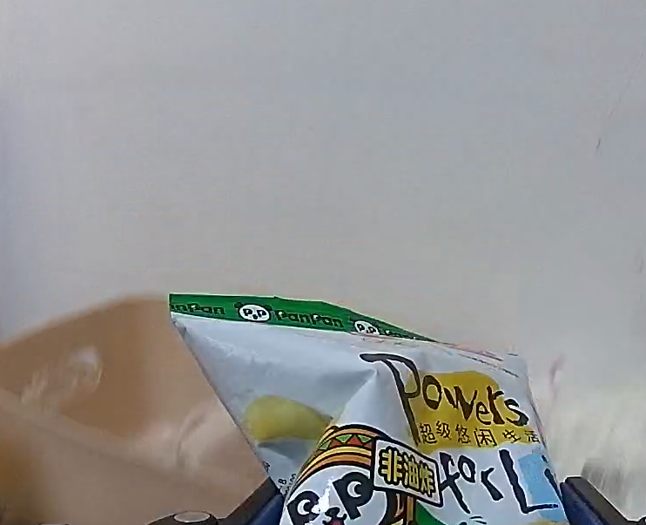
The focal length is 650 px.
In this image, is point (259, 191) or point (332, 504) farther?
point (259, 191)

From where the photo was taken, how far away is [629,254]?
18.56 inches

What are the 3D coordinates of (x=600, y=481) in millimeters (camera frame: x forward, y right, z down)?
(293, 139, 111)

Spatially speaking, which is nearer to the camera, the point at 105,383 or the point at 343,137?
the point at 105,383

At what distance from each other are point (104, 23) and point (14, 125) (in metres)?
0.18

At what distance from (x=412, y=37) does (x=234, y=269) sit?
0.891ft

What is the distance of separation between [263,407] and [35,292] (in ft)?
2.36

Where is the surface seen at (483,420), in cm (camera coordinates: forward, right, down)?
(12.2, 3.1, 3.1)

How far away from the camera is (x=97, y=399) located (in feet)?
1.54

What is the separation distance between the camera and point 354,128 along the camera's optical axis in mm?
552

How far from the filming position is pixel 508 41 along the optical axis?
48.6cm

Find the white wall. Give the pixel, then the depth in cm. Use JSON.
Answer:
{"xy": [435, 35], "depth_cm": 51.0}

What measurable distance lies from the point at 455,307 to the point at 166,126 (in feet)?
1.11

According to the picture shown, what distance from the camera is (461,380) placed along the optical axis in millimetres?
127

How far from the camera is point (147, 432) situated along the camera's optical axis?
0.52 metres

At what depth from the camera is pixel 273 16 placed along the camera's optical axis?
56.8cm

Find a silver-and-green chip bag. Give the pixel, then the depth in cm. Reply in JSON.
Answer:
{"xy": [400, 470], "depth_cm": 10.9}

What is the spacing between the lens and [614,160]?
46.7 centimetres

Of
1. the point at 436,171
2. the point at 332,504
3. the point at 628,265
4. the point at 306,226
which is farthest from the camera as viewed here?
the point at 306,226

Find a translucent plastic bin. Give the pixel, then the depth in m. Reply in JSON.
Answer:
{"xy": [87, 408], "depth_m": 0.460}
